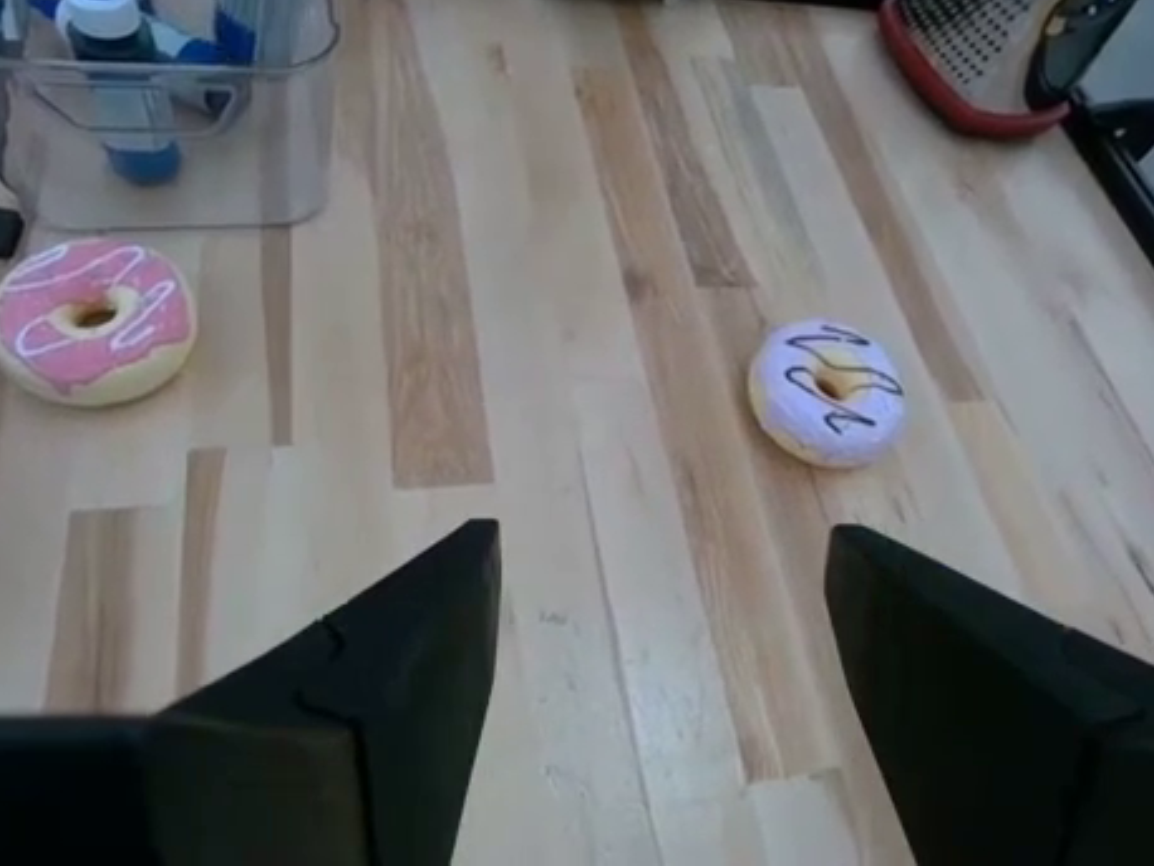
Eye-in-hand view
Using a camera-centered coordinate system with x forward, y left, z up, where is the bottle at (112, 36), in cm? (35.9, 21.3, 17.0)
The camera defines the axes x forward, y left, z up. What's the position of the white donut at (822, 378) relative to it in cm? (43.0, -12.2, 2.1)
